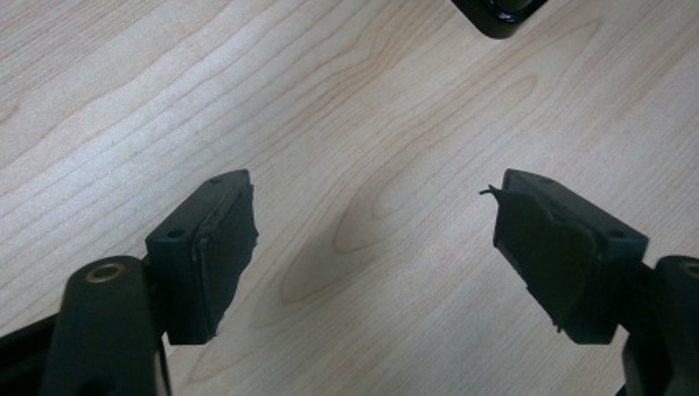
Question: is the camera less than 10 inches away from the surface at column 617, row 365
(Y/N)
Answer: Y

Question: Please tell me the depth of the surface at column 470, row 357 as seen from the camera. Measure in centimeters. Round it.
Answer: 15 centimeters

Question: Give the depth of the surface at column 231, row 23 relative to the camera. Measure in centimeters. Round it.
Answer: 16 centimeters

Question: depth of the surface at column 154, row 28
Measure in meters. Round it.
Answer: 0.15 meters

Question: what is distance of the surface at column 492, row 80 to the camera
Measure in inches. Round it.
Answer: 7 inches

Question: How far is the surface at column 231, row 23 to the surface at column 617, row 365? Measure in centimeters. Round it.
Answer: 23 centimeters

